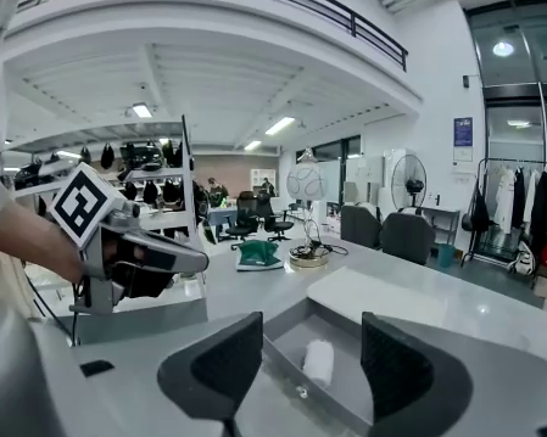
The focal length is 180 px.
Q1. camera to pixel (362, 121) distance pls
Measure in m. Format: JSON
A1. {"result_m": 3.36}

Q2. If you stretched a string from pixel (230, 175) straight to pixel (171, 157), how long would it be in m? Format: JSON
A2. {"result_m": 3.75}

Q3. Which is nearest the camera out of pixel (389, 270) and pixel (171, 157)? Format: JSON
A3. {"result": "pixel (389, 270)"}

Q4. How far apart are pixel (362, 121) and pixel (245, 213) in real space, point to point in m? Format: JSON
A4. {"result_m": 3.11}

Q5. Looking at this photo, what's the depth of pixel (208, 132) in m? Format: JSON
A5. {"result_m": 4.64}

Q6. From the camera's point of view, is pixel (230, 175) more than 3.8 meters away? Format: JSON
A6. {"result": true}

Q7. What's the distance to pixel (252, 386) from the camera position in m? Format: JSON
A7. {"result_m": 0.22}

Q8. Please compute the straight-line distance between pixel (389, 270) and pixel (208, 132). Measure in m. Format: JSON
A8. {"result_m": 5.22}

